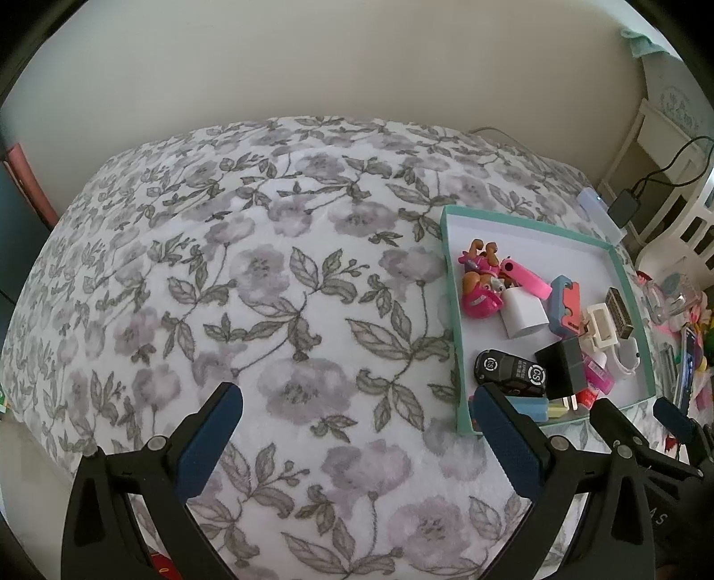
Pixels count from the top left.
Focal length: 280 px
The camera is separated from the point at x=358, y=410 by 21.3cm.
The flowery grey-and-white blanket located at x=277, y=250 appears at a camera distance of 28.8cm.
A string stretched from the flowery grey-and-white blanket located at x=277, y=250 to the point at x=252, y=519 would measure 26.7cm.
